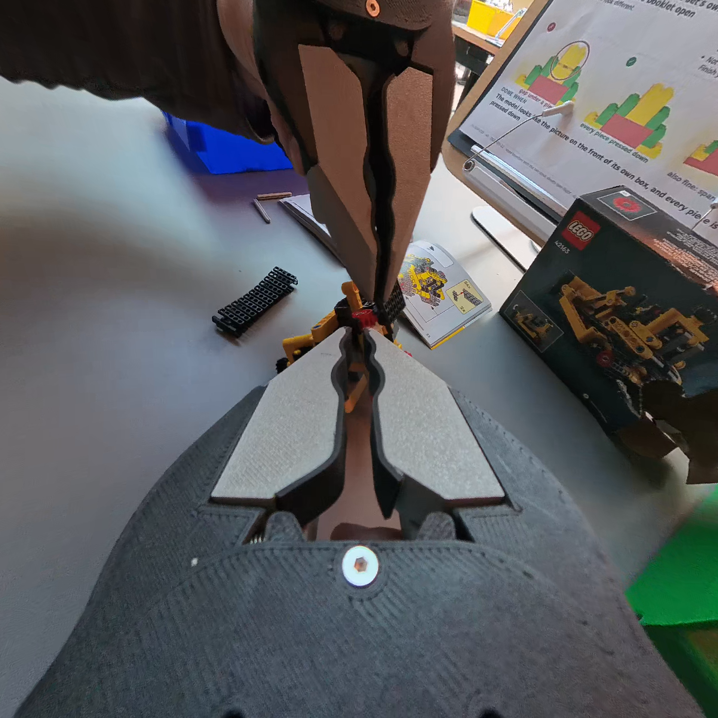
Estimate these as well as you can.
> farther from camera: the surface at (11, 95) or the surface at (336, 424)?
That would be the surface at (11, 95).
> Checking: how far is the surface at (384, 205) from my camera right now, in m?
Looks like 0.144 metres.
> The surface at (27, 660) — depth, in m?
Maybe 0.118 metres.
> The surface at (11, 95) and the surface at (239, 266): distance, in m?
About 0.374 metres, straight-line.
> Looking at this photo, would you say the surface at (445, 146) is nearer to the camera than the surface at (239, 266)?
No.
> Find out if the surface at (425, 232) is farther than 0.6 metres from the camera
No.
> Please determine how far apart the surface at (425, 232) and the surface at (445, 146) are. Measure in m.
Somewhere around 0.099 metres.
